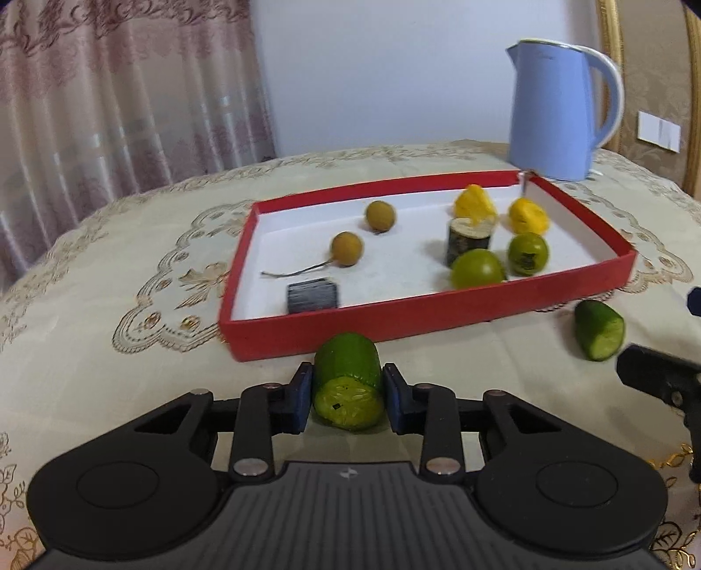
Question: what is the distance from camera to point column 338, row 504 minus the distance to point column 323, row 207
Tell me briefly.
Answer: Close to -27.6 cm.

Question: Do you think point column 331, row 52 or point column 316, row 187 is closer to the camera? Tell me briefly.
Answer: Point column 316, row 187 is closest.

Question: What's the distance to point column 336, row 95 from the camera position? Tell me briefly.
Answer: I'd say 106.2 cm.

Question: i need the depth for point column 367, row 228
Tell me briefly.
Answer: I'd say 30.8 cm.

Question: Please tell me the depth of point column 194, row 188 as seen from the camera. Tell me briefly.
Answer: It's 52.9 cm away.

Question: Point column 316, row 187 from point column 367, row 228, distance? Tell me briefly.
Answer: Close to 16.0 cm.

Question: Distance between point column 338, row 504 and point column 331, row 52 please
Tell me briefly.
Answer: Around 128.2 cm.

